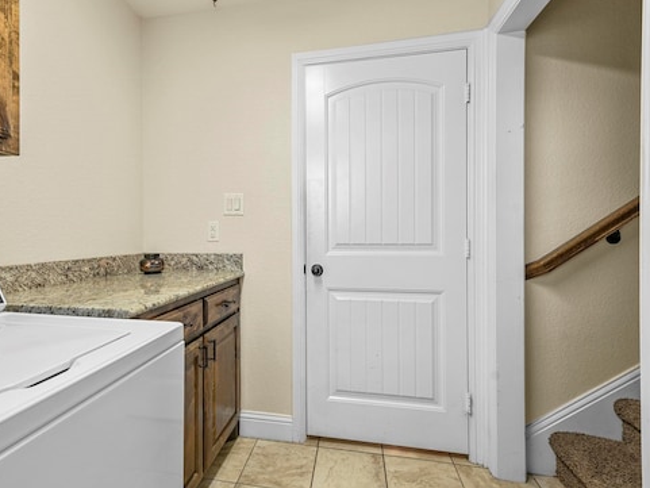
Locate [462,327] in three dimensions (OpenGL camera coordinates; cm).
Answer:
(67, -41, -197)

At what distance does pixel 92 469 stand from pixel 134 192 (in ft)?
5.84

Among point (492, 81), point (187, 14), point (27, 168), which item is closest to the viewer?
point (27, 168)

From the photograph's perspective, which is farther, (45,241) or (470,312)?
(470,312)

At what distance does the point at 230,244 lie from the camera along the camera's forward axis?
6.88 feet

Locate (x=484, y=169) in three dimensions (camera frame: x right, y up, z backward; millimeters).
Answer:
(720, 342, -1837)

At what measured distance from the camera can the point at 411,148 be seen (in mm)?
1970

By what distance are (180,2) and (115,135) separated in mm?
824

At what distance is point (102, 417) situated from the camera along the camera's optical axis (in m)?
0.62

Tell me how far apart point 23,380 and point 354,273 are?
1603mm

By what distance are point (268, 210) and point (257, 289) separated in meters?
0.44

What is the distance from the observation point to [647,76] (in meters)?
0.80

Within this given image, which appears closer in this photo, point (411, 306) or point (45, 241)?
point (45, 241)

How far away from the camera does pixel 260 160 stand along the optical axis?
207 centimetres

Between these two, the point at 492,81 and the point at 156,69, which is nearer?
the point at 492,81

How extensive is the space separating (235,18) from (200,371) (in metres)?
1.86

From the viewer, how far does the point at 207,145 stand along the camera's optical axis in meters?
2.11

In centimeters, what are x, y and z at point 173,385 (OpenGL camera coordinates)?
(-36, -34, -89)

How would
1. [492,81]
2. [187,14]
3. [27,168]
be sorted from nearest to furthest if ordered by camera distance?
[27,168]
[492,81]
[187,14]

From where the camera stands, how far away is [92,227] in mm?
1750

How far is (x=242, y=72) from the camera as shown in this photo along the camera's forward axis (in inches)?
81.8

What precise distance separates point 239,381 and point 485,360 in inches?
48.5

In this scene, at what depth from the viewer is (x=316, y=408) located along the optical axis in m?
2.06
